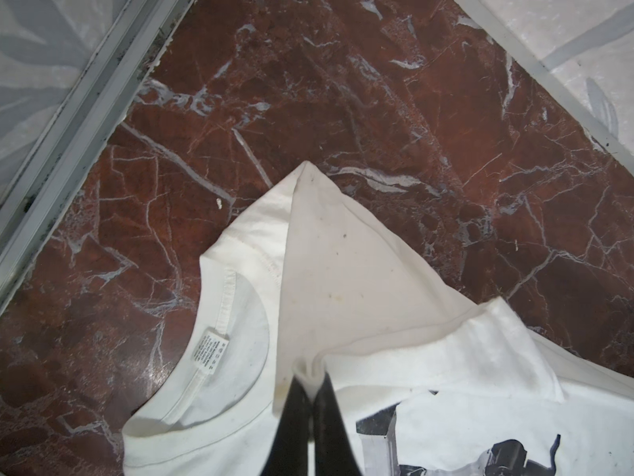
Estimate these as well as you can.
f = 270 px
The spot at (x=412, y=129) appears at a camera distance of 27.3 cm.
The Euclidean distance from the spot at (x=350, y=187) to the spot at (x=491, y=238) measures 17.2 cm.
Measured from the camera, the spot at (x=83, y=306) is 21.7 cm away.
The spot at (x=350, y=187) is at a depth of 26.2 cm.
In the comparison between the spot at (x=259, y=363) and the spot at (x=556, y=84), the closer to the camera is the spot at (x=259, y=363).
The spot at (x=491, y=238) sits 30.0 cm from the camera.
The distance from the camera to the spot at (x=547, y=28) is 29.4 cm.
